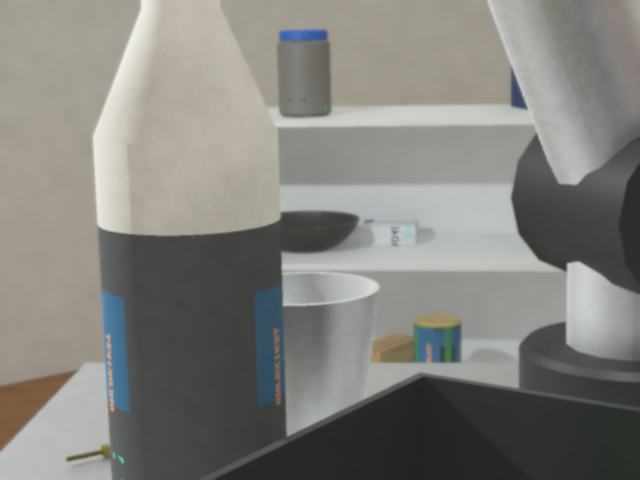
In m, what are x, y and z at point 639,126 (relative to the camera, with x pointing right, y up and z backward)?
(0.174, 0.062, -0.685)

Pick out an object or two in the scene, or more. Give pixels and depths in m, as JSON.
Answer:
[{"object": "bolt", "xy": [90, 454], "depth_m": 0.673}]

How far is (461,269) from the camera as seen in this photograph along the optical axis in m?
1.840

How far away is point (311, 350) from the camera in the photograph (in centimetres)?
61.7

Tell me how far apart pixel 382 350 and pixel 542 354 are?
4.115 ft

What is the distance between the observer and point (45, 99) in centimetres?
353.7

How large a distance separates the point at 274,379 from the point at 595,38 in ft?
0.904

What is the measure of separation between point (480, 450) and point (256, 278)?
0.128 metres

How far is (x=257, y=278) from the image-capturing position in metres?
0.505

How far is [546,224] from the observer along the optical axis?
0.741 m

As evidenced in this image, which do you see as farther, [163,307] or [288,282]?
[288,282]

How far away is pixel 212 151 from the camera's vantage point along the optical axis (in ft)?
1.592

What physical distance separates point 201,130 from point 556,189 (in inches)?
11.96

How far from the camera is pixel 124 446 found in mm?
517

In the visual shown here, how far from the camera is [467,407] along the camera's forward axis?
0.545m

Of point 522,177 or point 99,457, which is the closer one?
point 99,457

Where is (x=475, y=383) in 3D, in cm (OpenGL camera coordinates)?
(6.7, -6.2, -54.2)

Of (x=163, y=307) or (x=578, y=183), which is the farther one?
(x=578, y=183)
